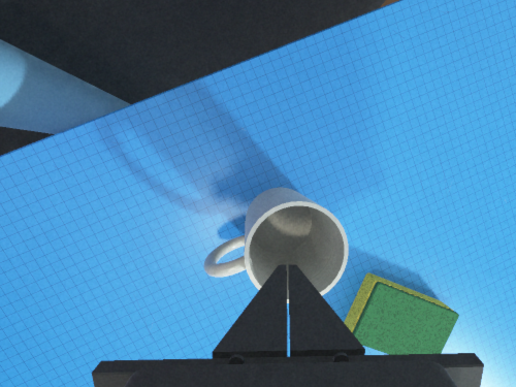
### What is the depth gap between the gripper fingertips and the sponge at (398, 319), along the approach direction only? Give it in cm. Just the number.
10.9

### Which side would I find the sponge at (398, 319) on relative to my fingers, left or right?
right

